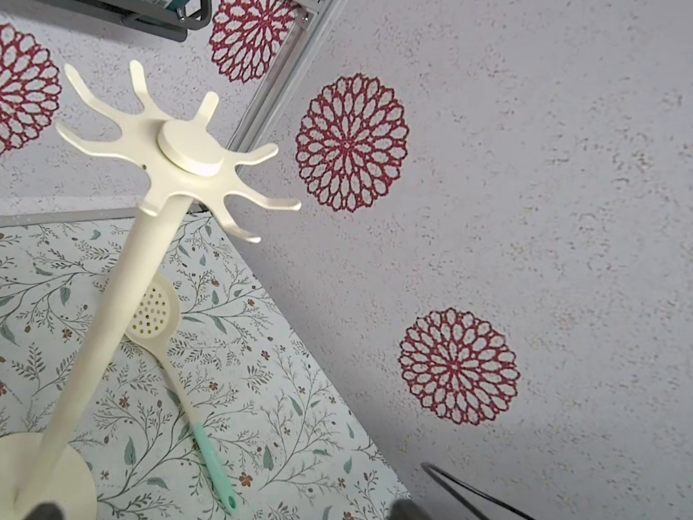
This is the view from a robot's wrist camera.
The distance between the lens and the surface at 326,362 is 85.4 cm.
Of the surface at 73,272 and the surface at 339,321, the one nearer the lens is the surface at 73,272.
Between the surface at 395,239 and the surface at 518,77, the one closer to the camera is the surface at 518,77.
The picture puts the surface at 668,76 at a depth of 57.2 cm.
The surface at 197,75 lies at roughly 65.4 cm from the camera.
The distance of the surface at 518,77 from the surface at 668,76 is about 14.0 cm.
